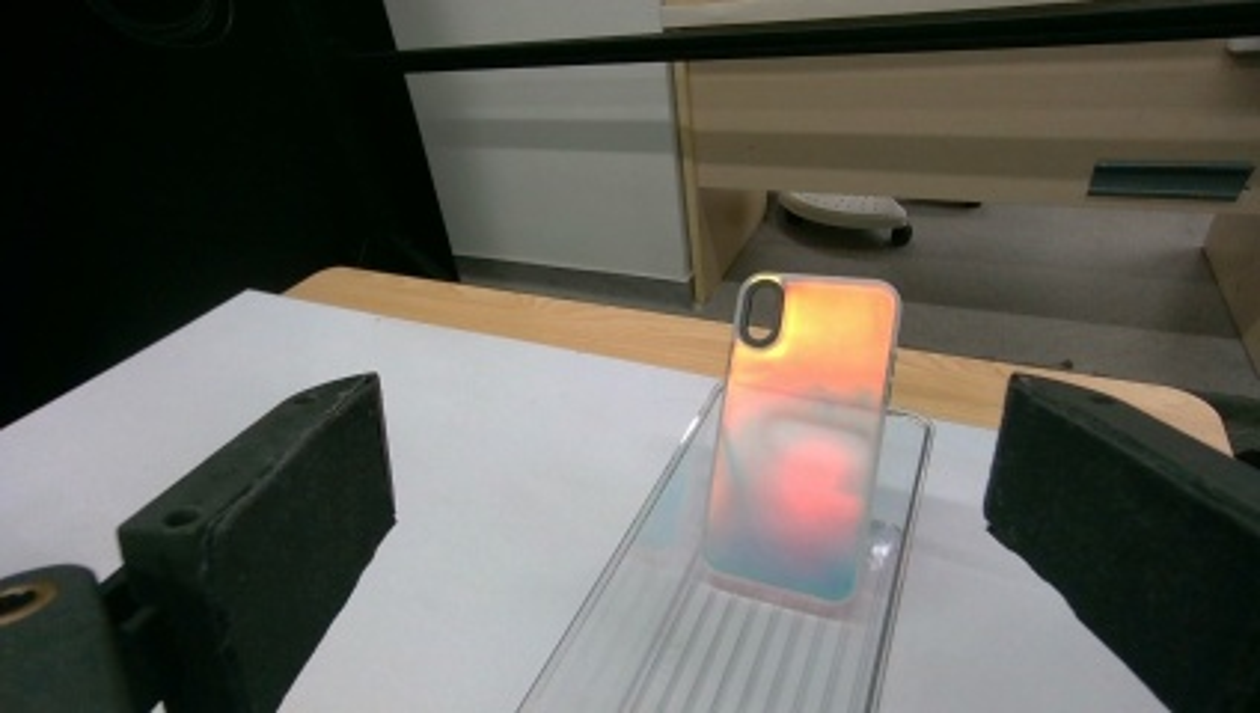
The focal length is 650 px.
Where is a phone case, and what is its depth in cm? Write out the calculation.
Location: (812, 363)
Edges: (775, 601), (823, 277)
Apparent size = √((823 - 775)² + (601 - 277)²) = 328 px
True size ≈ 15.0 cm
Depth = focal length × true size / apparent size = 650 × 15.0 / 328 = 29.7 cm
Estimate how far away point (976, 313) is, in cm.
153.8
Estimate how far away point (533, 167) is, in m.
1.677
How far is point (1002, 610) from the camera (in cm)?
27.7
